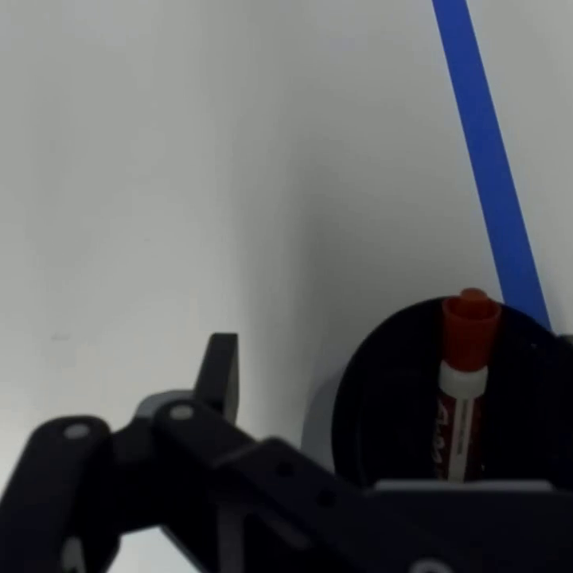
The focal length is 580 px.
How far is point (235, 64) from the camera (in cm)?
34.2
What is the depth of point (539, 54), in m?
0.376
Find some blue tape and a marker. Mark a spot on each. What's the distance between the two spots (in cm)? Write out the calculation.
Blue tape: at (485, 144), depth ≈ 34.8 cm
Marker: at (471, 313), depth ≈ 19.6 cm
Difference across the image ≈ 11.1 cm
Depth difference = 34.8 − 19.6 = 15.2 cm
Total distance = √(difference across the image² + depth difference²) = √(11.1² + 15.2²) = 18.8 cm
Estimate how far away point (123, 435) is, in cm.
11.5
